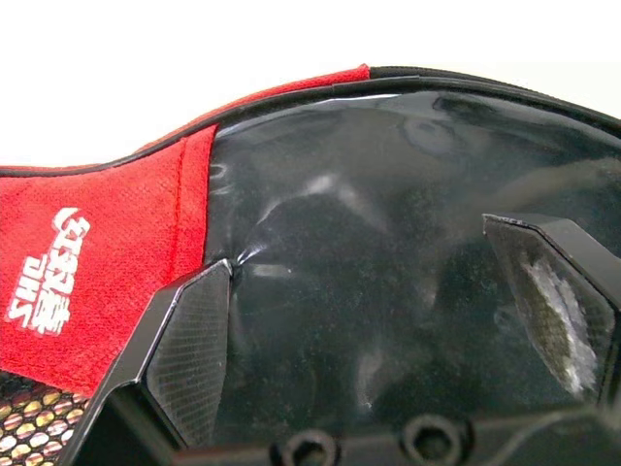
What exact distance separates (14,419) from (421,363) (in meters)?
0.114

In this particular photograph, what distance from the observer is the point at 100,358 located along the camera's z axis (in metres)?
0.096

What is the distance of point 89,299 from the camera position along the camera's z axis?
10.4 centimetres

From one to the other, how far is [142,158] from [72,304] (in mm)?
50

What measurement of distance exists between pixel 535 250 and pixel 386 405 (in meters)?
0.048

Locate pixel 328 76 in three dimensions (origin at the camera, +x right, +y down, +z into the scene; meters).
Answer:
(0.007, -0.047, 0.114)

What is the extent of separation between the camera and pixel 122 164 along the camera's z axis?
12.5cm

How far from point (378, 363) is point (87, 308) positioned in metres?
0.079

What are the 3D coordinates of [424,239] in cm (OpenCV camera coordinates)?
(3.3, 0.2, 10.5)

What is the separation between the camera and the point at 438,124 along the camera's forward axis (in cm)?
11.6

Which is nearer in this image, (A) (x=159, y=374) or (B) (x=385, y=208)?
(A) (x=159, y=374)

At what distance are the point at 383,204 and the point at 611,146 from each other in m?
0.074

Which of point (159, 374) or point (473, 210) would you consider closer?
point (159, 374)

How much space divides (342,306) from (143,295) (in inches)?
1.97

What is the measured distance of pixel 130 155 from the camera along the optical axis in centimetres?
12.8

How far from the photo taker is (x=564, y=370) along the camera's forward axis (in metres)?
0.069

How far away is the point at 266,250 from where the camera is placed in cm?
10.4

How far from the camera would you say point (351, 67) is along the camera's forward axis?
0.142 m

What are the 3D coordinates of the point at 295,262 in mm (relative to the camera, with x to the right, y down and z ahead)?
(-3, 8, 103)

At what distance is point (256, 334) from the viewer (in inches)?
3.79

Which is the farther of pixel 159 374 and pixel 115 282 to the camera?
pixel 115 282
